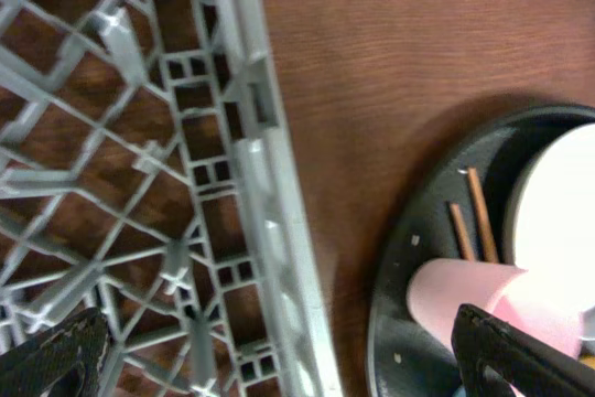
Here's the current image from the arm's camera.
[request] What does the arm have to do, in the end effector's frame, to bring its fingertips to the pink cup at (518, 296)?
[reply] 5.7 inches to the right, 3.0 inches down, 3.9 inches forward.
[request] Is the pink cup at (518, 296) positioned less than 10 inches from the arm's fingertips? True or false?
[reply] True.
